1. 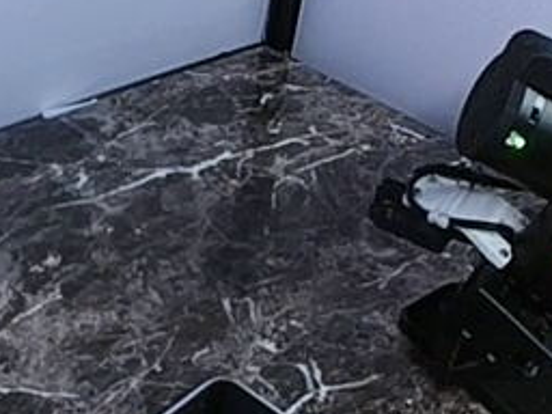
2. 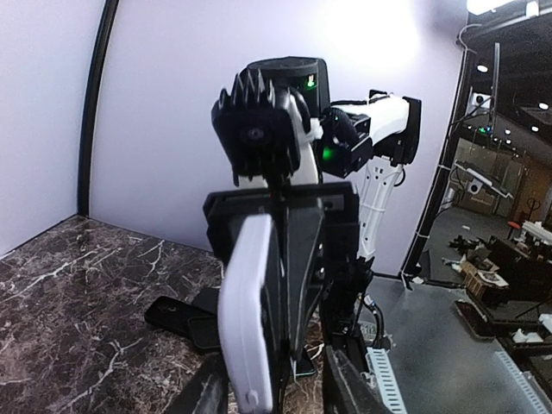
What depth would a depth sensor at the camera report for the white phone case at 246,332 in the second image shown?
7.1 cm.
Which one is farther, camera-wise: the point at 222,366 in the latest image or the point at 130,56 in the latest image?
The point at 130,56 in the latest image.
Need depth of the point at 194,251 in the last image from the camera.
73.7 cm.
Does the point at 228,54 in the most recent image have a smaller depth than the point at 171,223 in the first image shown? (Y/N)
N.
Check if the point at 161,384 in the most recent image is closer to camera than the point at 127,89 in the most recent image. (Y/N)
Y.
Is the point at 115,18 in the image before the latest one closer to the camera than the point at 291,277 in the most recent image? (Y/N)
N.
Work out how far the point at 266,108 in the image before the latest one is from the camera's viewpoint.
76.3 cm.
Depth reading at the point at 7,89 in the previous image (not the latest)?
65.9 cm.
